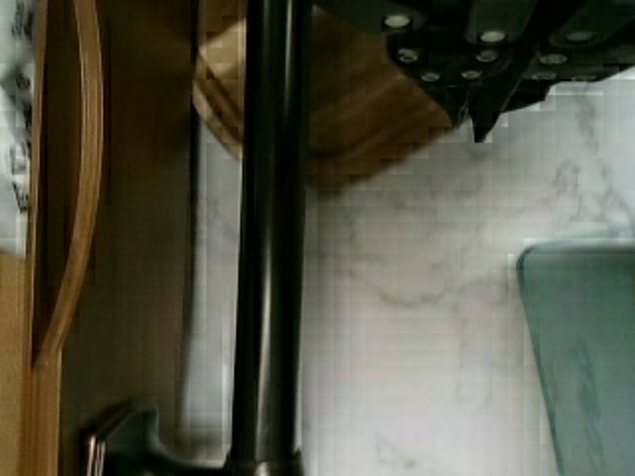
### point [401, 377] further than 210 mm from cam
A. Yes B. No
A.

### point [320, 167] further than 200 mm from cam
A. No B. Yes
B.

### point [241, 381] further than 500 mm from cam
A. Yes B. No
B.

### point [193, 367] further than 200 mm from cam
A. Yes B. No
A.

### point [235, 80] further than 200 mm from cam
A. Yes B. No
A.

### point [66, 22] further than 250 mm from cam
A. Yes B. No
B.

